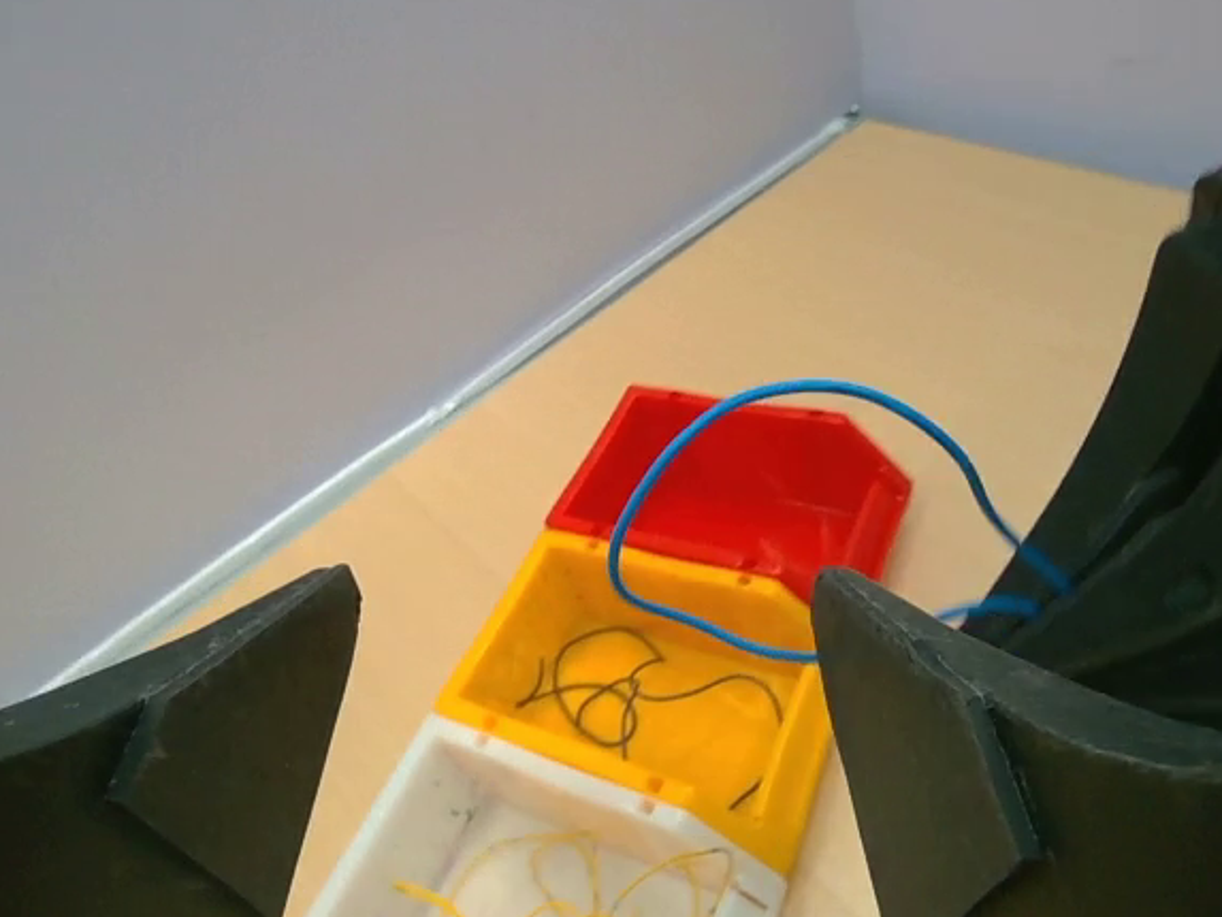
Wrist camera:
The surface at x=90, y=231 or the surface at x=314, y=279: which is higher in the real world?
The surface at x=90, y=231.
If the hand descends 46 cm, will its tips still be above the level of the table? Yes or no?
No.
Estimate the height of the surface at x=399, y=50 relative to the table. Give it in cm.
25.3 cm.
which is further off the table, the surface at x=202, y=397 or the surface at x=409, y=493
The surface at x=202, y=397.
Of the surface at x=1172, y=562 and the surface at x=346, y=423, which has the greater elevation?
The surface at x=1172, y=562.
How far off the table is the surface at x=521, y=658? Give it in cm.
4.6 cm.
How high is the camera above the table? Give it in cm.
42.4 cm.
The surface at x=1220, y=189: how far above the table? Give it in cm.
33.8 cm.
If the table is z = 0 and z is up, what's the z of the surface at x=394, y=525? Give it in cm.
0.0 cm.
